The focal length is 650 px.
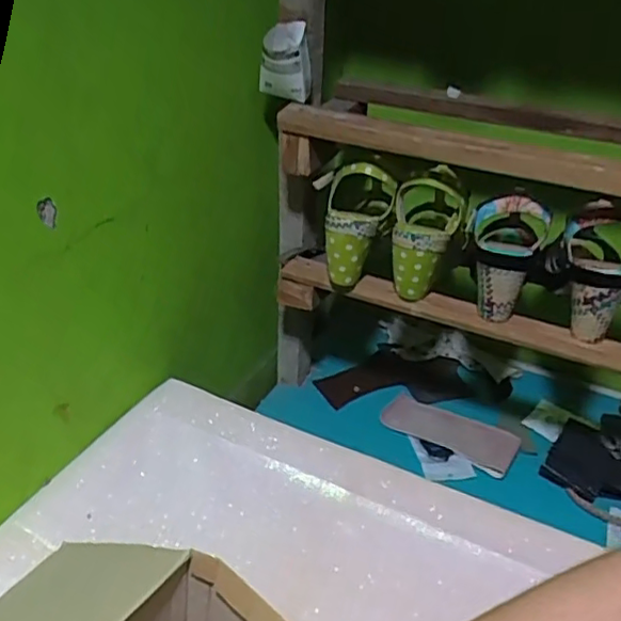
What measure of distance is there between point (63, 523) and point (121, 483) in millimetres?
63

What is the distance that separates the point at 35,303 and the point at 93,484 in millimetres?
196

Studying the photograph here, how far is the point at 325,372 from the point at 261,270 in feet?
0.632

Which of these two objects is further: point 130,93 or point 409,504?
point 409,504

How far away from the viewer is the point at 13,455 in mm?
586

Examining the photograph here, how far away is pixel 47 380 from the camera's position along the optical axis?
0.603m

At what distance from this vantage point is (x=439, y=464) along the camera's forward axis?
86.3 centimetres

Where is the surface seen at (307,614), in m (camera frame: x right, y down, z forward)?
(-0.002, 0.257, 0.550)

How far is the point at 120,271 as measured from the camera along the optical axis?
63.8 cm

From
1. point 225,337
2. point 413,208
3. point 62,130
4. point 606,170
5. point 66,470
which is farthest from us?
point 225,337

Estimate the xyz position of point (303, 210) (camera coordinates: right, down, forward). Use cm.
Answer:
(-0.9, -12.7, 83.0)

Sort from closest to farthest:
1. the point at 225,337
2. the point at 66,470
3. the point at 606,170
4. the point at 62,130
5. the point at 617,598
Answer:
the point at 617,598, the point at 62,130, the point at 606,170, the point at 66,470, the point at 225,337

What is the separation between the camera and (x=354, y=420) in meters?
0.933

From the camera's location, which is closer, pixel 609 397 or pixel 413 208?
pixel 413 208

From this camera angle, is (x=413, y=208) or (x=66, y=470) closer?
(x=66, y=470)

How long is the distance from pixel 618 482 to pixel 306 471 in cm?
43.7

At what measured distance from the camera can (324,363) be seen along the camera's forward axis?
3.357 ft

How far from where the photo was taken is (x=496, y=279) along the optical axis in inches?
26.92

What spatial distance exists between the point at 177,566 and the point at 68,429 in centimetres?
24.9

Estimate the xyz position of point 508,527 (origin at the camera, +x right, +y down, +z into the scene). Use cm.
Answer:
(18.9, 20.7, 62.1)

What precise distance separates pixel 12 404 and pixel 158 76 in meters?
0.395

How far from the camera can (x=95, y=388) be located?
661 mm

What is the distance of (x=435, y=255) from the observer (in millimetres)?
707
